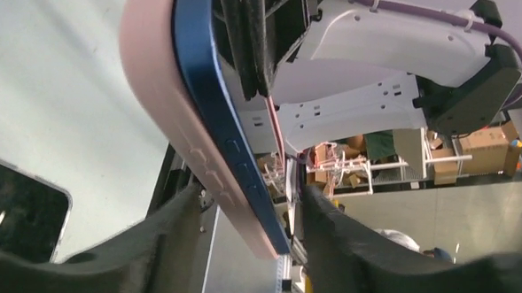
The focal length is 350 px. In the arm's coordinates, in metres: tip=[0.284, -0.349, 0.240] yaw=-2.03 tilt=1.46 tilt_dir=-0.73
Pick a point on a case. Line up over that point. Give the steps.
Case: pixel (148, 32)
Going straight down, the gripper lands: left of the image
Gap right in the image ≈ -0.089 m (as if seen from straight overhead; perspective puts the point's pixel right of the landing spot)
Gap up in the image ≈ 0.010 m
Image right, in the arm's axes = (cos(yaw), sin(yaw)) = (cos(-2.03), sin(-2.03)) = (-0.443, -0.896)
Image up, in the arm's axes = (-sin(yaw), cos(yaw)) = (0.896, -0.443)
Move = gap right · image right + gap up · image up = -0.089 · (-0.443, -0.896) + 0.010 · (0.896, -0.443) = (0.048, 0.075) m
Target = tip + move = (0.284, -0.349) + (0.048, 0.075) = (0.332, -0.274) m
Length of the move = √(0.048² + 0.075²) = 0.089 m
Lined up already (within 0.02 m)? 0.089 ≥ 0.02, so no
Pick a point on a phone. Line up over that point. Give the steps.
Phone: pixel (201, 68)
Going straight down, the gripper lands: left of the image
Gap right in the image ≈ -0.080 m (as if seen from straight overhead; perspective puts the point's pixel right of the landing spot)
Gap up in the image ≈ 0.003 m
Image right, in the arm's axes = (cos(yaw), sin(yaw)) = (cos(-2.03), sin(-2.03)) = (-0.443, -0.896)
Image up, in the arm's axes = (-sin(yaw), cos(yaw)) = (0.896, -0.443)
Move = gap right · image right + gap up · image up = -0.080 · (-0.443, -0.896) + 0.003 · (0.896, -0.443) = (0.038, 0.070) m
Target = tip + move = (0.284, -0.349) + (0.038, 0.070) = (0.322, -0.279) m
Length of the move = √(0.038² + 0.070²) = 0.080 m
Lined up already (within 0.02 m)? 0.080 ≥ 0.02, so no
